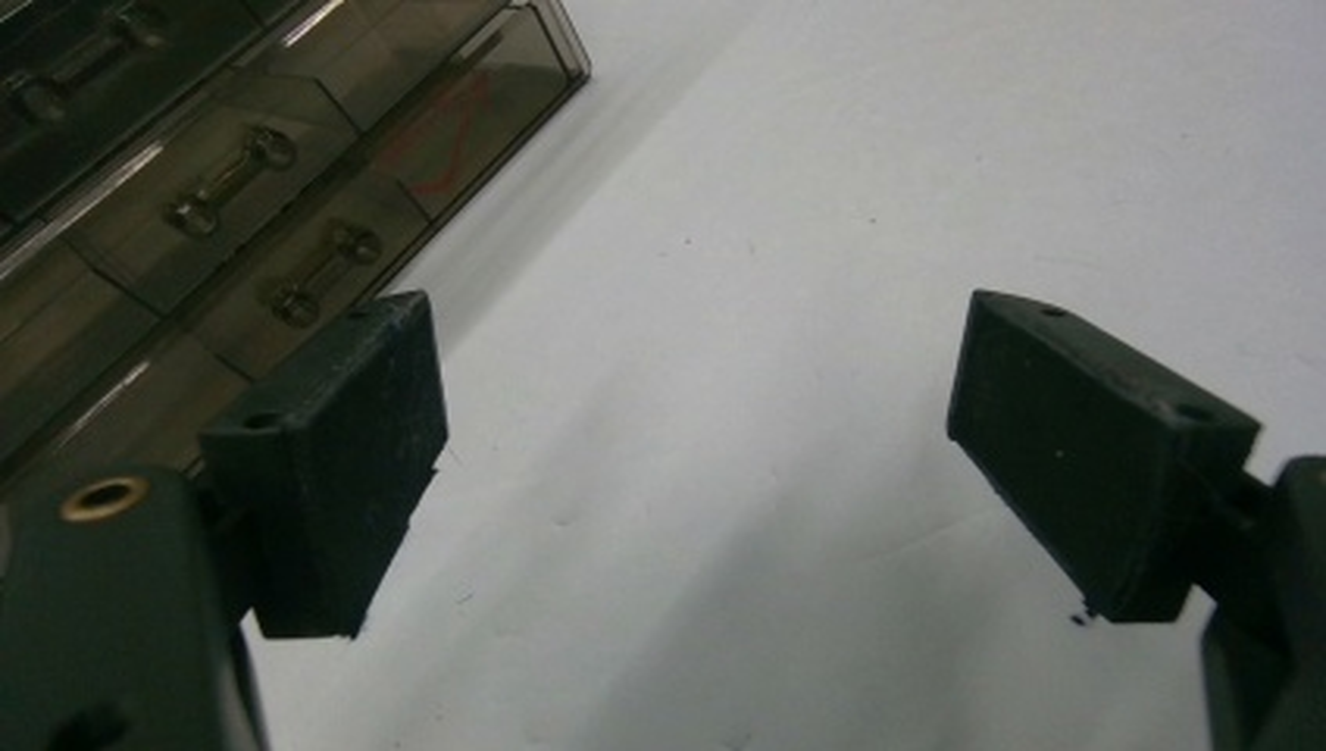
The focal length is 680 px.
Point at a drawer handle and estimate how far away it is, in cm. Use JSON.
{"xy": [270, 151], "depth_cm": 17.4}
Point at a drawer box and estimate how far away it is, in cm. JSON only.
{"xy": [217, 176], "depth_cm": 16.9}
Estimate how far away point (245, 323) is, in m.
0.19
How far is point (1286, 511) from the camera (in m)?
0.06
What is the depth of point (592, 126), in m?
0.23
